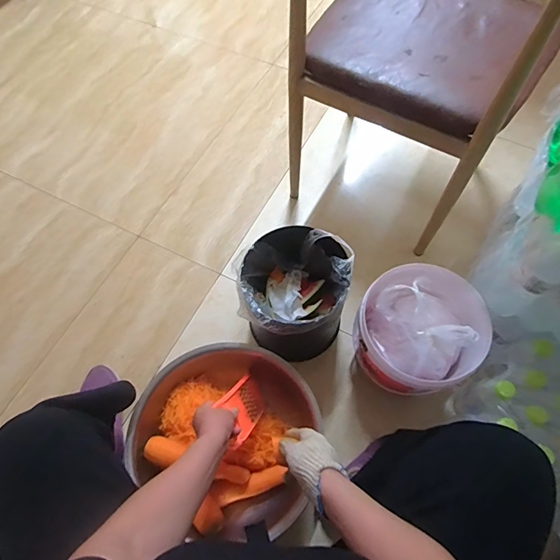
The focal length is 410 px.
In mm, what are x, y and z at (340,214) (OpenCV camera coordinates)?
(171, -186, 1145)

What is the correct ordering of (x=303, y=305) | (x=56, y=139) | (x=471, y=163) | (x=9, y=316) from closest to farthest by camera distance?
(x=471, y=163)
(x=303, y=305)
(x=9, y=316)
(x=56, y=139)

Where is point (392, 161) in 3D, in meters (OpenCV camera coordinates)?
(0.341, -0.359, 1.230)

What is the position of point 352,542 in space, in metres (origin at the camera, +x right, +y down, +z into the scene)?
(0.083, 0.302, 0.466)

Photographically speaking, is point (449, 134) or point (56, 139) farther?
point (56, 139)

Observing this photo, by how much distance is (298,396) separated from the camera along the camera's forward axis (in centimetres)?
84.5

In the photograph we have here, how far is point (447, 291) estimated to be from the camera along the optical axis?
769 mm

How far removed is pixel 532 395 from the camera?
27.84 inches

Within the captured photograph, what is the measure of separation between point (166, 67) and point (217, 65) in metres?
0.181

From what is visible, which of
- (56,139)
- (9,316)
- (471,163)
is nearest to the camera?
(471,163)

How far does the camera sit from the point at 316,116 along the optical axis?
129.8cm

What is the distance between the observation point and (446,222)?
121.2 cm

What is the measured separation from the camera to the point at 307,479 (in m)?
0.537

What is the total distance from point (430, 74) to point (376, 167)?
18.68 inches

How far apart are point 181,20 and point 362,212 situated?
1.084 m

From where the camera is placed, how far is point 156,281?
105.1cm

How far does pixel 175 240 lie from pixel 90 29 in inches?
40.77

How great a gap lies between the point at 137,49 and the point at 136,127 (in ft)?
1.358

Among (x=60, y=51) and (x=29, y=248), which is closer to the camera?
(x=29, y=248)

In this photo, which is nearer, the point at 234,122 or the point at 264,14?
the point at 234,122

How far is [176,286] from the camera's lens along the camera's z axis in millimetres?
1046

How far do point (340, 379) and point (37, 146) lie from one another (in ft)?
3.784

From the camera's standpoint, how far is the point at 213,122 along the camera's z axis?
131.9cm
